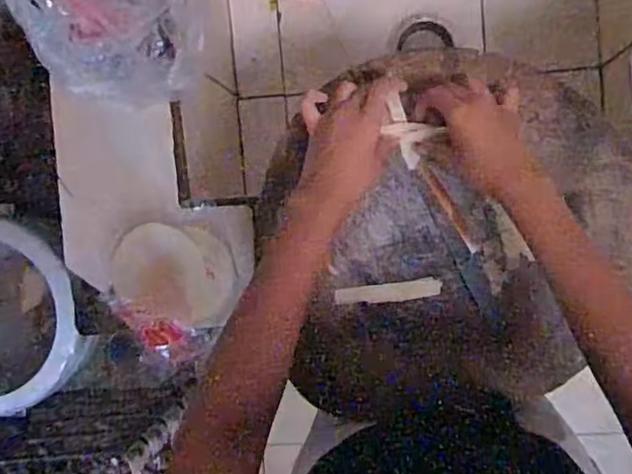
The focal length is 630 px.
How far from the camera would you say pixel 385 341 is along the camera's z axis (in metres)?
0.59

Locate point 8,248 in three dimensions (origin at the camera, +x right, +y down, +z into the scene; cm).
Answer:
(-49.6, 1.8, 104.4)

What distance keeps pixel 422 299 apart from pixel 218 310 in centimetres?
21.1

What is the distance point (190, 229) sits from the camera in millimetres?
671

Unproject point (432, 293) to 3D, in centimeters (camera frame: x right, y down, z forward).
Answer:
(11.1, 5.4, 59.2)

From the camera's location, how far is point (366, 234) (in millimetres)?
603

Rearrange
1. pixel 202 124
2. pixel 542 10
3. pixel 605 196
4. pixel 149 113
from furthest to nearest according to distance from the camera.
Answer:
pixel 542 10, pixel 202 124, pixel 149 113, pixel 605 196

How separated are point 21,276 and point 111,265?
476mm

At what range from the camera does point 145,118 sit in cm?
65.5

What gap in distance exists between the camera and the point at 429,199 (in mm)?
594

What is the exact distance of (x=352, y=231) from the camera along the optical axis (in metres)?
0.60

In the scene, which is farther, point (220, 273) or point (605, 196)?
point (220, 273)

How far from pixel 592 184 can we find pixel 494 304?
5.61 inches

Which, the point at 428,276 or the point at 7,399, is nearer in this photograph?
the point at 428,276

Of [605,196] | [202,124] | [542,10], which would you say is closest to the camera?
[605,196]

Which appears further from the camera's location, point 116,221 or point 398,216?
point 116,221

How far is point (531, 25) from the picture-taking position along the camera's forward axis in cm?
92.1

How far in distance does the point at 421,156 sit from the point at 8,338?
2.520 ft

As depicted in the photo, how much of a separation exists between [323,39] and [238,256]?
0.43 m

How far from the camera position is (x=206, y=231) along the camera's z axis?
2.193ft

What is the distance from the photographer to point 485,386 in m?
0.57

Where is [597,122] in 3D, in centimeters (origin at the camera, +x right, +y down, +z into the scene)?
(25.5, -10.4, 56.1)

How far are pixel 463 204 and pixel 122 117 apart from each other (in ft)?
1.18
